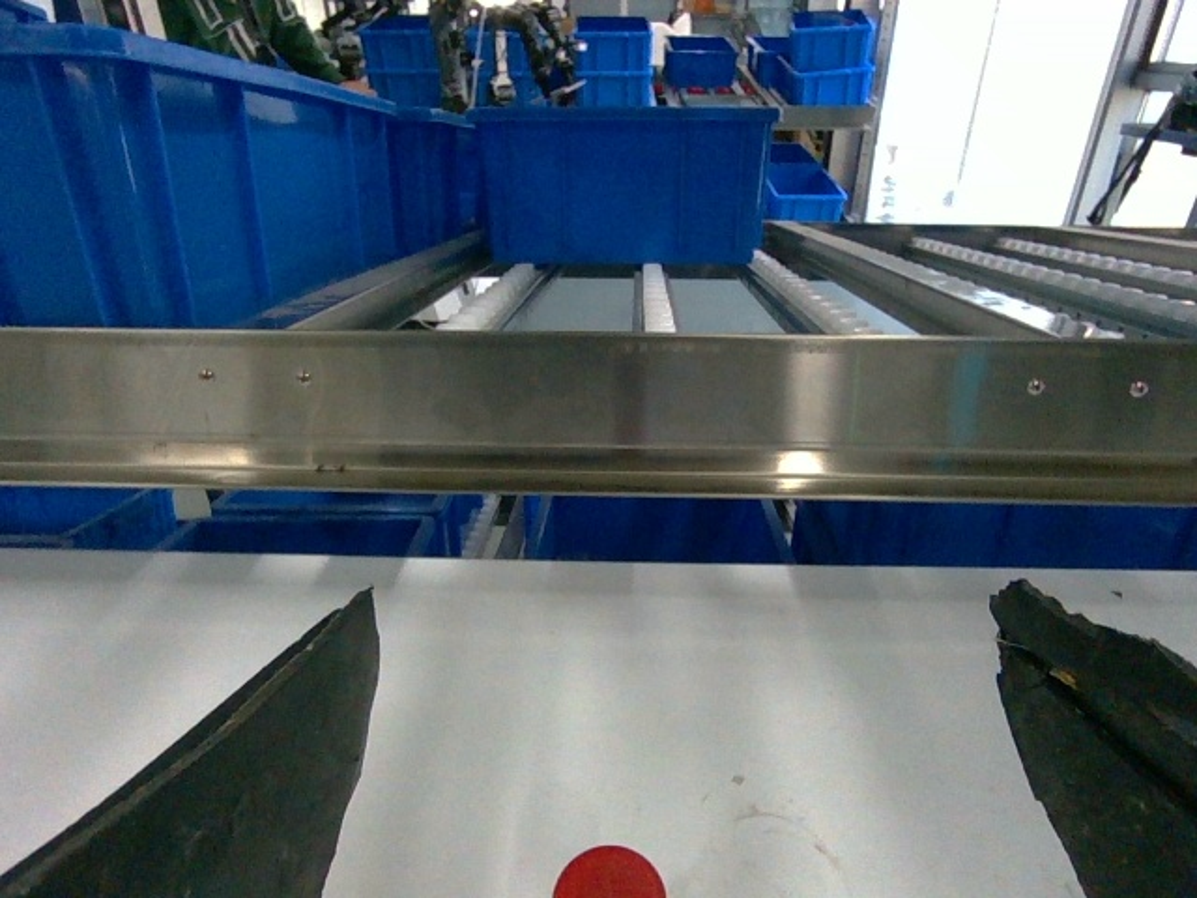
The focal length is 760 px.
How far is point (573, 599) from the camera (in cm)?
49.0
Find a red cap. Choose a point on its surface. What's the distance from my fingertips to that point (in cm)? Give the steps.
Where the fingertips would meet: pixel (680, 636), depth: about 10.0 cm
Red cap: pixel (608, 872), depth: about 22.9 cm
Forward = object depth - fingertip depth = 22.9 - 10.0 = 12.9 cm
Right of the fingertips: about -1.1 cm
Down from the fingertips: about 10.2 cm
Straight-line distance = sqrt(forward^2 + right^2 + down^2) = sqrt(12.9^2 + (-1.1)^2 + 10.2^2) = 16.5 cm
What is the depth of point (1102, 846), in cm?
8.3
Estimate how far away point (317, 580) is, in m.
0.504
